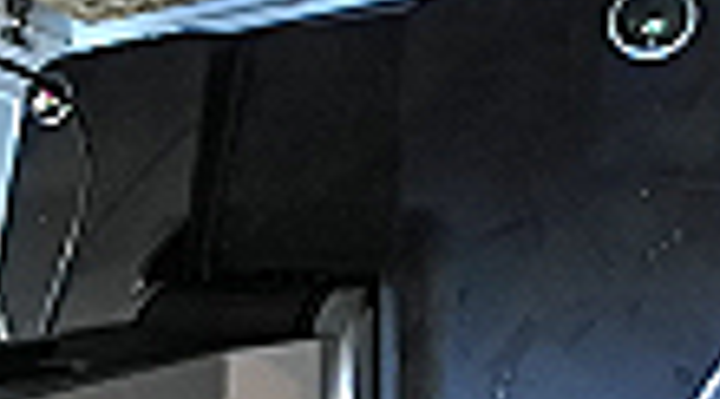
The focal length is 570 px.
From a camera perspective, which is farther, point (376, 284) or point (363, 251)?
point (363, 251)

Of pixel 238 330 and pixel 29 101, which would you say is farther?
pixel 29 101

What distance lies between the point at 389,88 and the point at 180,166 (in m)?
0.200

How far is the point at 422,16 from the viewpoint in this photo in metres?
0.467

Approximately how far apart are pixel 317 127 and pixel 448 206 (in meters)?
0.155

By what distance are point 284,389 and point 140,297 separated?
16.7 centimetres

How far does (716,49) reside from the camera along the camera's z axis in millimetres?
383

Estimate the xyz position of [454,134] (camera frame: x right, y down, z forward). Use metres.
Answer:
(0.071, -0.049, 0.433)

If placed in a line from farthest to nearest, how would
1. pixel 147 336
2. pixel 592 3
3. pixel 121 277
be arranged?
1. pixel 121 277
2. pixel 592 3
3. pixel 147 336

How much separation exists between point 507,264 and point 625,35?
178mm

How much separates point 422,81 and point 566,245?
166 millimetres

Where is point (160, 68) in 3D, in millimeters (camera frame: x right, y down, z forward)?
(-191, -125, 547)

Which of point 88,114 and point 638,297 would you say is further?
point 88,114

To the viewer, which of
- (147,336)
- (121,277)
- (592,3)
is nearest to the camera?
(147,336)

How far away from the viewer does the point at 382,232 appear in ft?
1.523

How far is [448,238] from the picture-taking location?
1.366 ft

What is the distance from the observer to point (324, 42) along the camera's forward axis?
544 millimetres

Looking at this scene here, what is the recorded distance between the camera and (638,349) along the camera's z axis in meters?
0.360

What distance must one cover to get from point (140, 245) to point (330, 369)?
10.20 inches

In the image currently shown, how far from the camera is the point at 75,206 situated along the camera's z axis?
0.544m

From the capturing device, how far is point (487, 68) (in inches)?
17.20

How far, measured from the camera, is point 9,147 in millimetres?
720

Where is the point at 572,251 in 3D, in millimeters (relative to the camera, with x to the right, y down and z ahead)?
(144, 36, 387)
